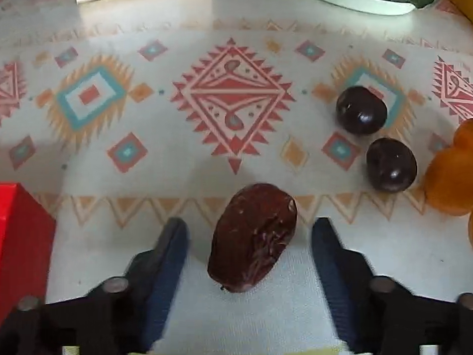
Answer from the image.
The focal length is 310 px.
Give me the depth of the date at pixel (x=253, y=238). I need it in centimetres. ~10.5 cm.
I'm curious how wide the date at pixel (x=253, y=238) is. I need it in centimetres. ~2.7 cm.
